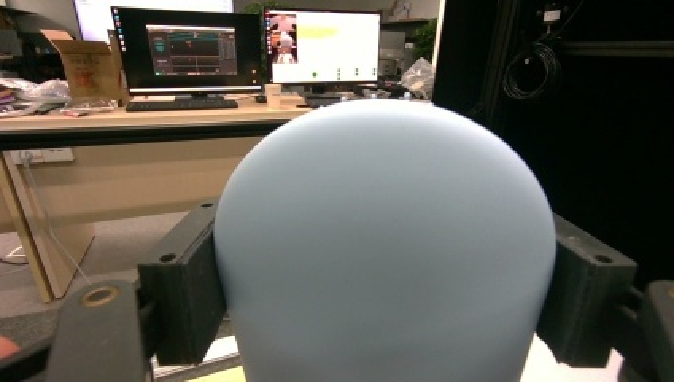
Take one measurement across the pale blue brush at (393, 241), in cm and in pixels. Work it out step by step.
Real size ~ 7.3 cm
Endpoints: (215, 241), (555, 241)
Size in the image = 555 - 215 = 340 px
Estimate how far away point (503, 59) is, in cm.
114.0
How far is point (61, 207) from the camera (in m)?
1.338
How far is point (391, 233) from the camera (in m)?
0.066
